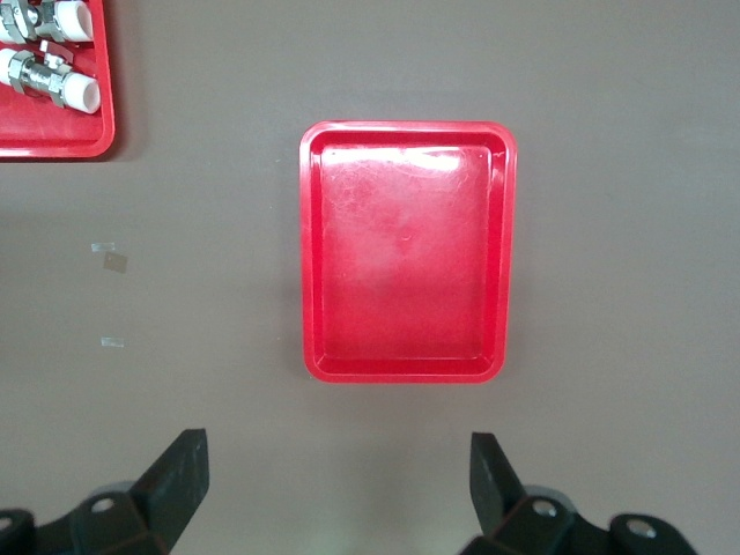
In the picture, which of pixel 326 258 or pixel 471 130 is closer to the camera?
pixel 471 130

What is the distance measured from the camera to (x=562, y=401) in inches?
24.73

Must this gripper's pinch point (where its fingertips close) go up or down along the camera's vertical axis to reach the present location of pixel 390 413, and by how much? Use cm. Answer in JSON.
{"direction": "down", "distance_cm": 12.9}

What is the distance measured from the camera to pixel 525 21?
539 mm

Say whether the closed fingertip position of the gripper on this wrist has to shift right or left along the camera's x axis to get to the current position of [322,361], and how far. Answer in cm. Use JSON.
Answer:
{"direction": "left", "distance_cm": 5.8}

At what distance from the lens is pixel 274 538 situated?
66.7 cm

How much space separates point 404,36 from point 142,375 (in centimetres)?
56.5

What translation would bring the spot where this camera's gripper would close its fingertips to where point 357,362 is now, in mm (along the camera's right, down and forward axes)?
(-10, 54, 449)

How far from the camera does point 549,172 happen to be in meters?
0.572

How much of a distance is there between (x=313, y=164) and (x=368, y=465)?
0.426 metres

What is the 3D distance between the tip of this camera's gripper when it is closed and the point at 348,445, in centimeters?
50.9

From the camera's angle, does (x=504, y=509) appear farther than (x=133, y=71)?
No

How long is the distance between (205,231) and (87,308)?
0.197 m

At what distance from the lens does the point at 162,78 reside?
54.9 centimetres

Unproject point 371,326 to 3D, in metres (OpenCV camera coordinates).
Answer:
(-0.002, 0.064, 0.608)

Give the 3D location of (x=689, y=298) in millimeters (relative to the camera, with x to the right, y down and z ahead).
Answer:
(430, 27, 602)

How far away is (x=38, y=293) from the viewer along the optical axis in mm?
597

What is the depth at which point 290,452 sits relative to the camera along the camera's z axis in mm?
642

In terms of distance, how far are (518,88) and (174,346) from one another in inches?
22.22

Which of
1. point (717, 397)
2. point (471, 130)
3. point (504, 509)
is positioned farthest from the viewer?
point (717, 397)

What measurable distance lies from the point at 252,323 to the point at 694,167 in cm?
61.3

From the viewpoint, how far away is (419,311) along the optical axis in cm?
60.4

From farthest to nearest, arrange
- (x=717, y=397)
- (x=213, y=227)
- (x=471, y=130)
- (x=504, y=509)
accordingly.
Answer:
(x=717, y=397), (x=213, y=227), (x=471, y=130), (x=504, y=509)

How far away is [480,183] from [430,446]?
0.374 meters

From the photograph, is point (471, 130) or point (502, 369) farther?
point (502, 369)

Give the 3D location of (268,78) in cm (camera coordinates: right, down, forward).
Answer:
(-12.9, -24.9, 55.0)

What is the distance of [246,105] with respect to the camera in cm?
55.6
